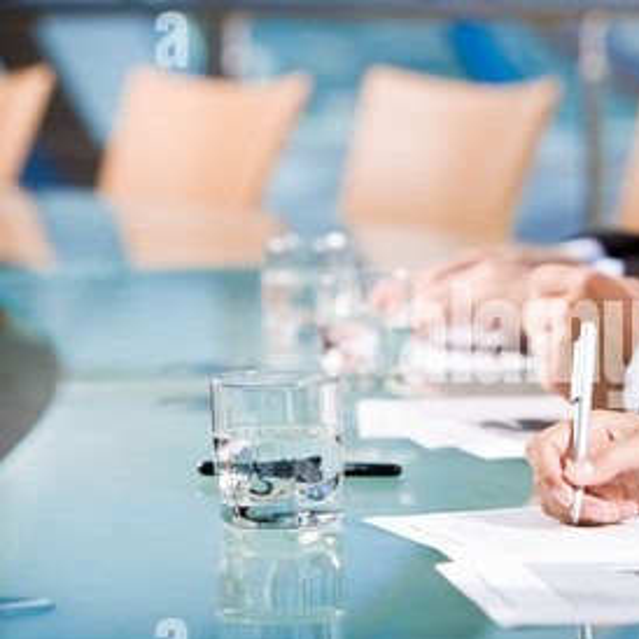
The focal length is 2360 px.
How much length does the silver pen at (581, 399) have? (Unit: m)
0.13
